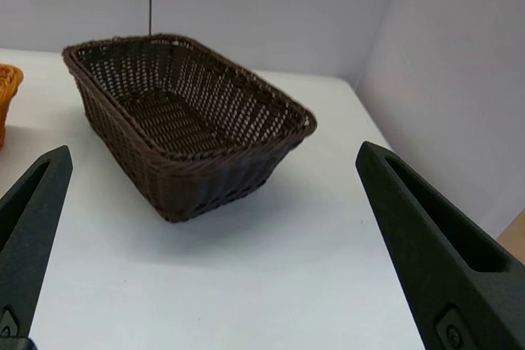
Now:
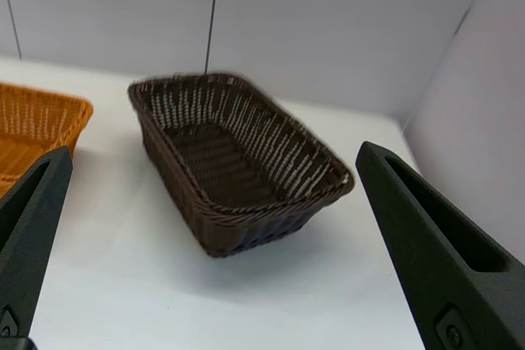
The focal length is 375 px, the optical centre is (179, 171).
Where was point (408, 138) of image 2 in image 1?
[362, 98]
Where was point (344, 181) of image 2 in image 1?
[305, 123]
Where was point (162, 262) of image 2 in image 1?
[114, 233]
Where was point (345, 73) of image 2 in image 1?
[293, 34]
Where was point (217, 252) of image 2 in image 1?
[176, 215]
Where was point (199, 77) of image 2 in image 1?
[141, 38]
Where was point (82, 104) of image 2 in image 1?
[10, 70]
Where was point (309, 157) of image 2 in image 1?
[265, 108]
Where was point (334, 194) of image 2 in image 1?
[296, 135]
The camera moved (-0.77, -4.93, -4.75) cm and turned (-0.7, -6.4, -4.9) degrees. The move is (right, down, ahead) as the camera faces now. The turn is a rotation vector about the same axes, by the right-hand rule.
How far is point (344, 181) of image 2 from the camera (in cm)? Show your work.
In image 1: (305, 123)
Lens distortion: small
Corrected for the turn = (305, 123) rotated by (0.7, 6.4, 4.9) degrees = (358, 129)
Shift in y = 129 − 181 = -52 px
Pixels from centre = 129 − 171 = -42 px
Depth = (focal length × move down − pixels from centre × move ahead) / shift = (375 × (-4.93) − (-42) × (-4.75)) / (-52) = (-1848.75 − 199.5) / (-52) = -2048.25 / (-52) = 39.4 cm
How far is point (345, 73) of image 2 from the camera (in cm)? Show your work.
In image 1: (293, 34)
Lens distortion: small
Corrected for the turn = (293, 34) rotated by (0.7, 6.4, 4.9) degrees = (353, 35)
Shift in y = 35 − 73 = -38 px
Pixels from centre = 35 − 171 = -136 px
Depth = (focal length × move down − pixels from centre × move ahead) / shift = (375 × (-4.93) − (-136) × (-4.75)) / (-38) = (-1848.75 − 646) / (-38) = -2494.75 / (-38) = 65.7 cm
